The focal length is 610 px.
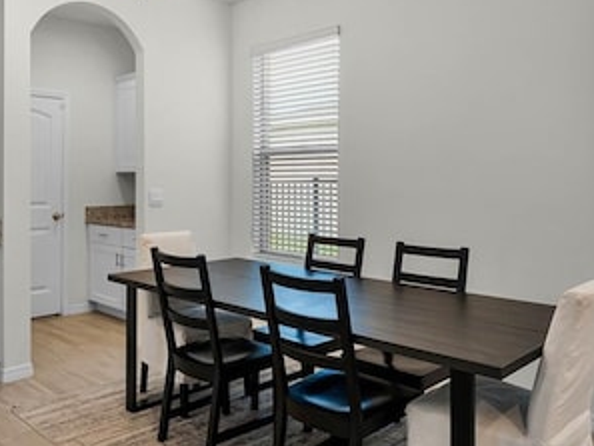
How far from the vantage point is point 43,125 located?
5431 mm

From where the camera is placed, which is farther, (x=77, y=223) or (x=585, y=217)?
(x=77, y=223)

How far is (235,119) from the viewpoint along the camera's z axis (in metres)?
5.27

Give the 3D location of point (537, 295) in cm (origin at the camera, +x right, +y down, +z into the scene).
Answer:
(133, 39, 358)

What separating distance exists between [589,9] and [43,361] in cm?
414

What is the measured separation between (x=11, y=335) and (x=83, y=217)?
80.2 inches

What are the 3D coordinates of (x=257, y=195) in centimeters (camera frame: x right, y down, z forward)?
(-35, -25, 520)

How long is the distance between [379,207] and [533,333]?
6.64ft

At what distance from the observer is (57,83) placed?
18.0 ft

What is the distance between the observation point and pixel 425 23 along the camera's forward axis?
156 inches

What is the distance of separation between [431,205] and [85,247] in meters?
3.48

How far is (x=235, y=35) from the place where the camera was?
5.22 m

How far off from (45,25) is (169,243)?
3.03 metres

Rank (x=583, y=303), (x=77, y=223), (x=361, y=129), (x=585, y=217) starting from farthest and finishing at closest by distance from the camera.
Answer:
1. (x=77, y=223)
2. (x=361, y=129)
3. (x=585, y=217)
4. (x=583, y=303)

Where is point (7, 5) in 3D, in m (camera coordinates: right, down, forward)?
(-1.90, -1.43, 3.74)

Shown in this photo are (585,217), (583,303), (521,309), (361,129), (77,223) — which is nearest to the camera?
(583,303)

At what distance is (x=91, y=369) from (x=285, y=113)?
244 cm

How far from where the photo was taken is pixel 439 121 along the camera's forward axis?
12.9 ft

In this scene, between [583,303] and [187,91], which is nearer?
[583,303]

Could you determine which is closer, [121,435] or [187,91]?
[121,435]

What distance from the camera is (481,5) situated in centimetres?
370

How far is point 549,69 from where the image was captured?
3458 mm

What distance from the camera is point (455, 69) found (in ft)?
12.6
